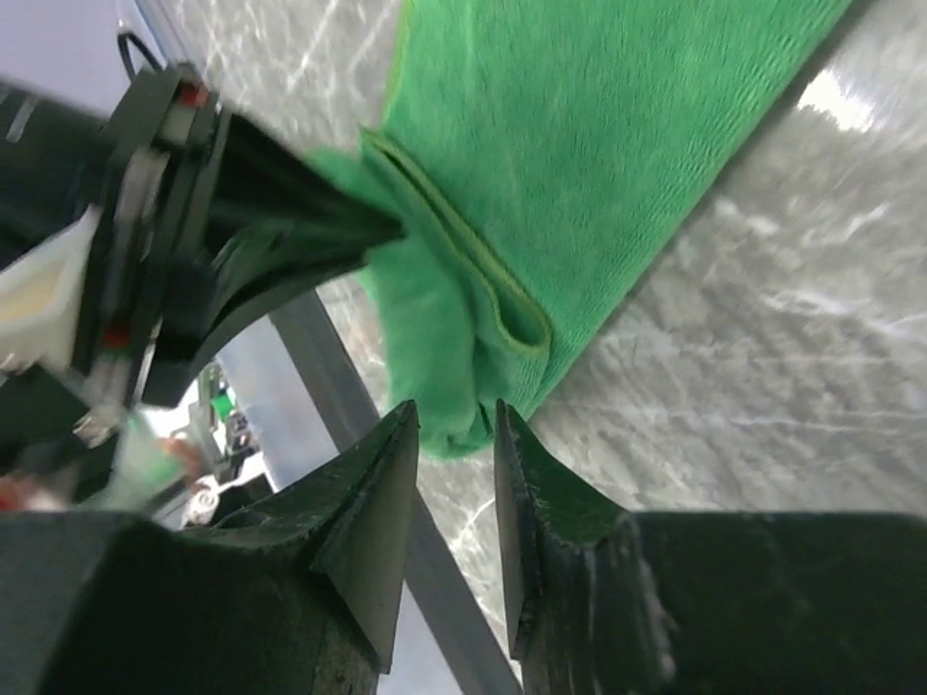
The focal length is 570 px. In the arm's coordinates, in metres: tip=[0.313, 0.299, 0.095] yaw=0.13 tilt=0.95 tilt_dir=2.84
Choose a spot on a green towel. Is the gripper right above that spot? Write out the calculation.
Green towel: at (552, 138)
Where the gripper would land: (643, 327)
Offset right in the image ≈ -0.043 m
Offset up in the image ≈ 0.055 m
Image right, in the arm's axes = (cos(yaw), sin(yaw)) = (cos(0.13), sin(0.13)) = (0.992, 0.130)
Image up, in the arm's axes = (-sin(yaw), cos(yaw)) = (-0.130, 0.992)
Move = offset right × image right + offset up × image up = -0.043 × (0.992, 0.130) + 0.055 × (-0.130, 0.992) = (-0.050, 0.049) m
Goal = tip + move = (0.313, 0.299) + (-0.050, 0.049) = (0.263, 0.348) m
Length of the move = √((-0.050)² + 0.049²) = 0.070 m
Lined up (within 0.02 m)? 0.070 ≥ 0.02, so no
